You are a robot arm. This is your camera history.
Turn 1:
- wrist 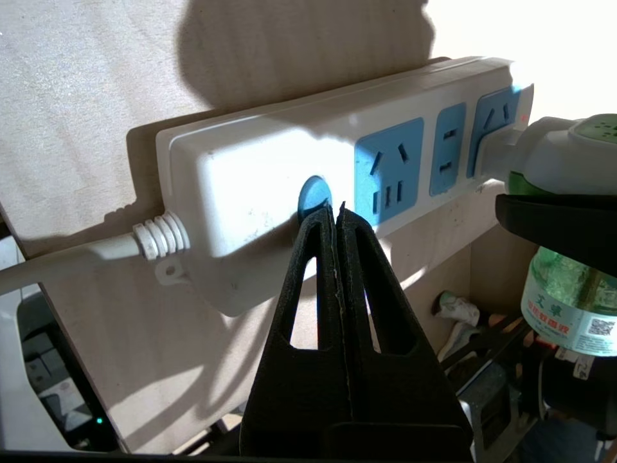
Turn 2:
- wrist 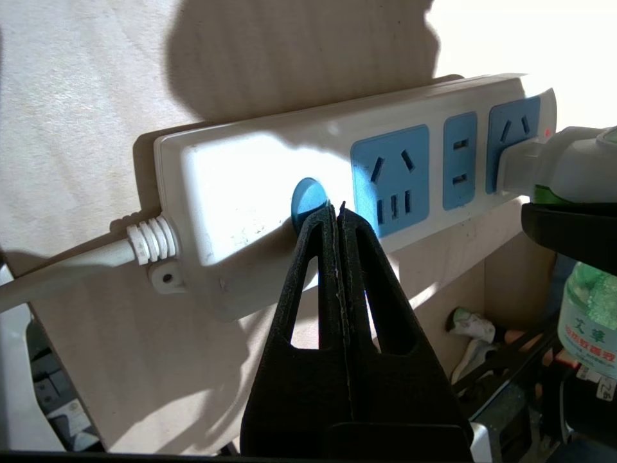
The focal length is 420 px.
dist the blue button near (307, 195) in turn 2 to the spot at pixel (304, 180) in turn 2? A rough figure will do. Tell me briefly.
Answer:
Close to 6 mm.
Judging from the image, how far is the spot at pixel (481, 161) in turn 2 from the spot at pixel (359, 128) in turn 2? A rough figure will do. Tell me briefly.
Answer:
The distance is about 71 mm.
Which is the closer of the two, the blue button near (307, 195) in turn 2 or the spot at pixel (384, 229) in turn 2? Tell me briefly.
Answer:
Going with the blue button near (307, 195) in turn 2.
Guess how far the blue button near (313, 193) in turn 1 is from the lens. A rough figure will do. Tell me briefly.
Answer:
144 mm from the camera.
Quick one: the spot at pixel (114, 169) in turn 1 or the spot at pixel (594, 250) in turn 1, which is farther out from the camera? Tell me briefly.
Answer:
I'd go with the spot at pixel (594, 250) in turn 1.
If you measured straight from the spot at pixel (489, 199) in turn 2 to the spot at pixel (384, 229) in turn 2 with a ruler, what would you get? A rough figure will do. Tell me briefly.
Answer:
My estimate is 65 mm.
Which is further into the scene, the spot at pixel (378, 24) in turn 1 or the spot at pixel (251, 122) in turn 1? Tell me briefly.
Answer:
That would be the spot at pixel (378, 24) in turn 1.
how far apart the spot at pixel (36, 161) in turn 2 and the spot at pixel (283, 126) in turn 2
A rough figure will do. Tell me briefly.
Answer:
approx 72 mm
